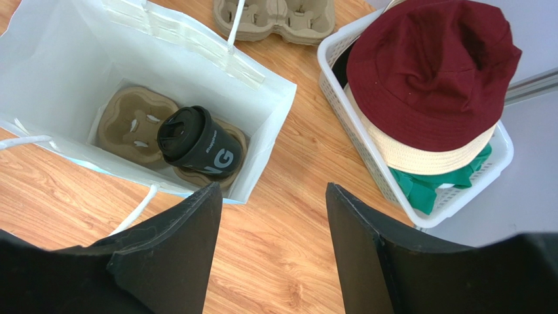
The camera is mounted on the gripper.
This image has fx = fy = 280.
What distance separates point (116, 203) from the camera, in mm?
436 mm
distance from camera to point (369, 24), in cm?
47.1 cm
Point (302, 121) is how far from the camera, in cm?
53.0 cm
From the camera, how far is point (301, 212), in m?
0.504 m
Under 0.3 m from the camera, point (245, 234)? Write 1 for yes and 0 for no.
0
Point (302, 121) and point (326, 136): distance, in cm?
5.4 cm
